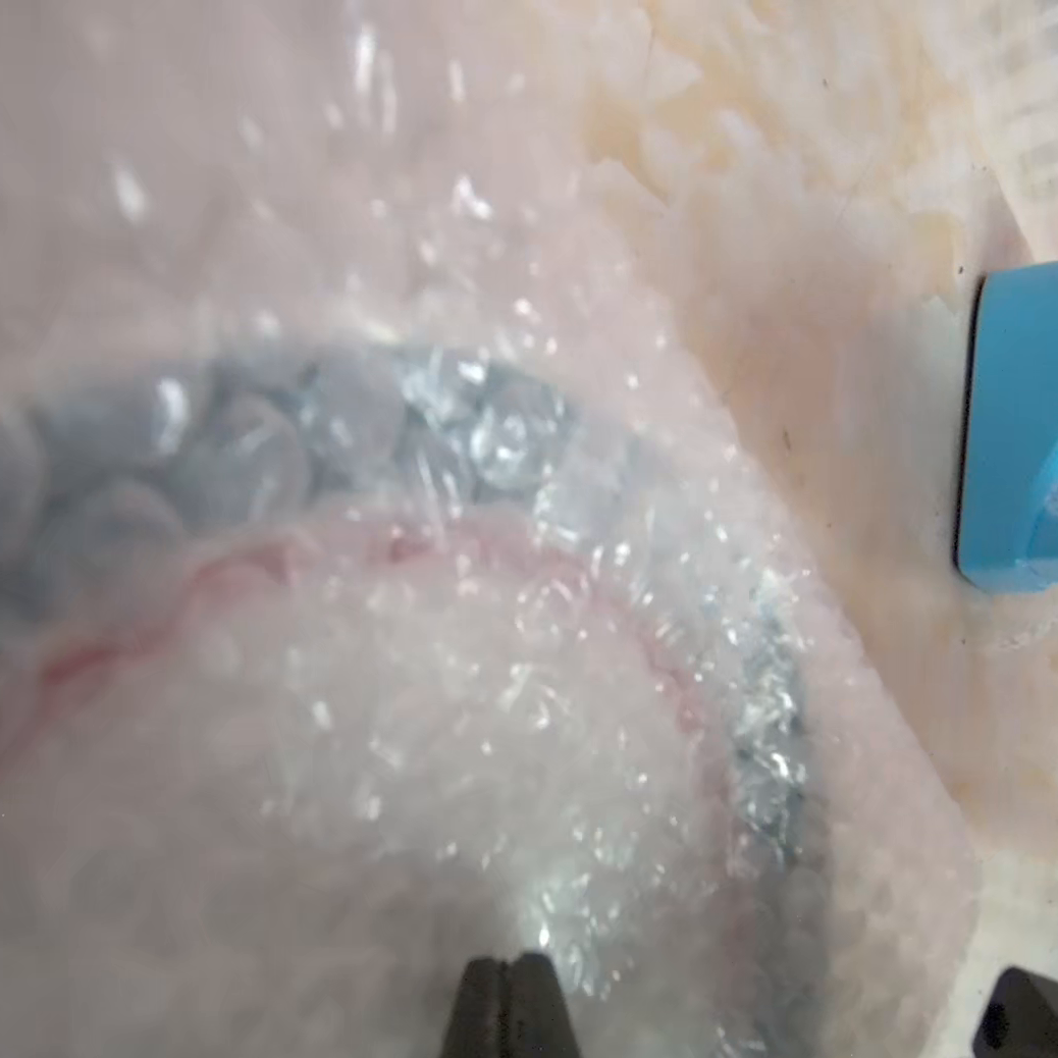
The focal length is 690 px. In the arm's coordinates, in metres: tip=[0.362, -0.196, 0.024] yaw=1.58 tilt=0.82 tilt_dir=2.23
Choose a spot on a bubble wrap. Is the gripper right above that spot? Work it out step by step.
Bubble wrap: pixel (190, 622)
Spot straight below the gripper: (457, 965)
Offset right in the image: about -0.039 m
Offset up in the image: about 0.048 m
Image right, in the arm's axes = (cos(yaw), sin(yaw)) = (cos(1.58), sin(1.58)) = (-0.009, 1.000)
Image up, in the arm's axes = (-sin(yaw), cos(yaw)) = (-1.000, -0.009)
Move = offset right * image right + offset up * image up = -0.039 * (-0.009, 1.000) + 0.048 * (-1.000, -0.009) = (-0.048, -0.039) m
Target = tip + move = (0.362, -0.196) + (-0.048, -0.039) = (0.314, -0.235) m
Distance to move = sqrt((-0.048)^2 + (-0.039)^2) = 0.062 m
Lined up (within 0.02 m)? 0.062 >= 0.02, so no
